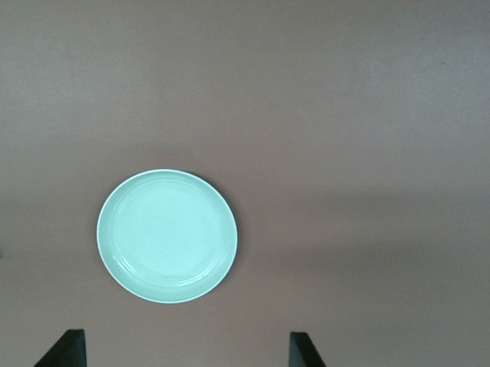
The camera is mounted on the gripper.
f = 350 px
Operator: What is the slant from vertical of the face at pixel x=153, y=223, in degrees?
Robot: 89°.
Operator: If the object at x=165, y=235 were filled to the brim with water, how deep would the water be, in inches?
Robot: 0.7 in.
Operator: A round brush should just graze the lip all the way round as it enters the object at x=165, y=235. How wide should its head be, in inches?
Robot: 7.4 in.
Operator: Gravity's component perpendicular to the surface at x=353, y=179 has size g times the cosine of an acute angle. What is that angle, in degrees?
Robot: 0°.
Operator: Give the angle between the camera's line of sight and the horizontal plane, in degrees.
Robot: 81°.
